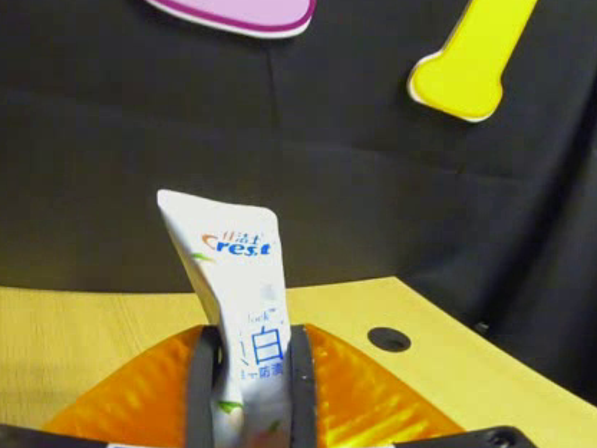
Of the toothpaste seen at (243,318) and the surface at (340,310), the lower depth value goes to the toothpaste seen at (243,318).
Relative to the camera, the surface at (290,371) sits at a depth of 12.7 centimeters.
Comparing how far the surface at (469,273) and the surface at (322,432) are from the camera, the farther is the surface at (469,273).
The surface at (231,389) appears at a camera distance of 12.4 centimeters.
